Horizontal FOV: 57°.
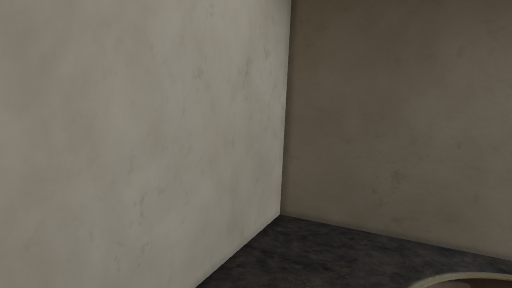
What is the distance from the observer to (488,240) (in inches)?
84.60

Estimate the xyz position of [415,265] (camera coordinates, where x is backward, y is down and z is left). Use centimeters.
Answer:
(-204.2, 52.3, -68.6)

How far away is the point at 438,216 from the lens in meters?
2.220

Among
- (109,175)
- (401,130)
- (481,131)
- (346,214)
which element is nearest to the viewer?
(109,175)

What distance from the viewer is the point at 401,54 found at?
2153mm

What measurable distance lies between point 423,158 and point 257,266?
36.05 inches

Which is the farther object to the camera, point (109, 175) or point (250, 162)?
point (250, 162)

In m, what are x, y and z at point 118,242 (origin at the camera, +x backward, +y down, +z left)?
(-1.340, 0.278, 0.388)

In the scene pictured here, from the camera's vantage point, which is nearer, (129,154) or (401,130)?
(129,154)

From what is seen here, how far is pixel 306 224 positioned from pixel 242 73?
0.923m

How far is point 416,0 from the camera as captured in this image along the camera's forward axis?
208.5cm

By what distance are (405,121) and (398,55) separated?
11.99 inches

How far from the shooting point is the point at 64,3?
1.058m

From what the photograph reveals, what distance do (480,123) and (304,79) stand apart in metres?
0.827

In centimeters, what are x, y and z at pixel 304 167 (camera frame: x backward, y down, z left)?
(-245.4, 12.1, -25.1)

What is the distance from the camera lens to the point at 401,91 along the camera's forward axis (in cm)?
218.3

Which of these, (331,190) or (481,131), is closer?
(481,131)

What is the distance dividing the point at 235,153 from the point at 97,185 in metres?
0.804

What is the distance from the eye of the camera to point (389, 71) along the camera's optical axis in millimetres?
2189

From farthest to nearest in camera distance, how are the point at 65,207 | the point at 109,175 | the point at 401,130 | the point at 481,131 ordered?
1. the point at 401,130
2. the point at 481,131
3. the point at 109,175
4. the point at 65,207

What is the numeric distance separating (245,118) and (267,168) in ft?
1.292

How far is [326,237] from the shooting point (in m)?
2.291

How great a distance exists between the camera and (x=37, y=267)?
3.558 feet
